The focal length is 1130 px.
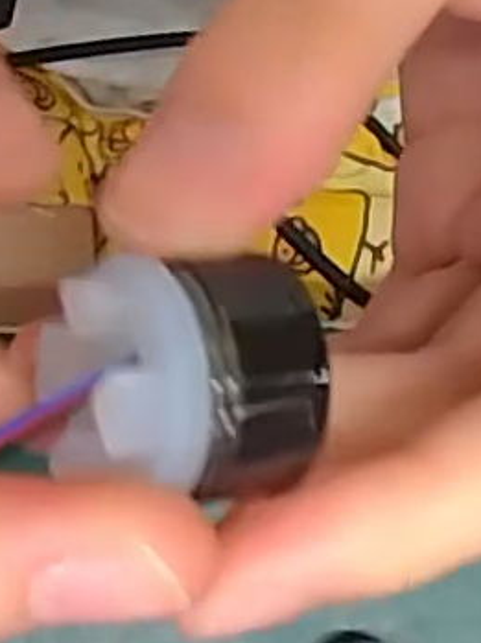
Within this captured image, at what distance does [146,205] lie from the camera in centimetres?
9.6

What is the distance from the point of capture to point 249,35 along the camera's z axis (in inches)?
3.94

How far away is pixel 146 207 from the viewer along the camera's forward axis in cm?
9.6

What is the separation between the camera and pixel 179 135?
9.8cm

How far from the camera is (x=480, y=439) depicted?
3.83 inches

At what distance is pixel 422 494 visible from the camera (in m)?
0.10

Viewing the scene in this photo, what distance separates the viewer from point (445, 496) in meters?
0.10
